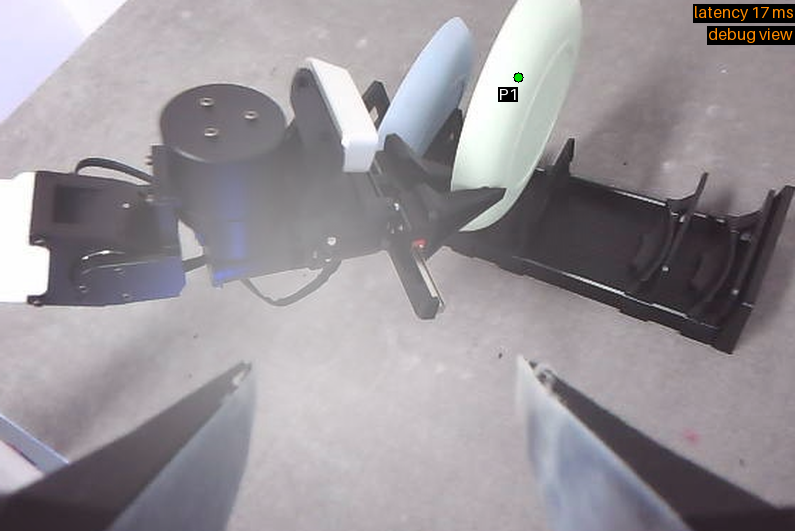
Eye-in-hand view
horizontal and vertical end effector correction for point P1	73 mm to the right, 32 mm up
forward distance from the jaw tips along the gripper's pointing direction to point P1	282 mm
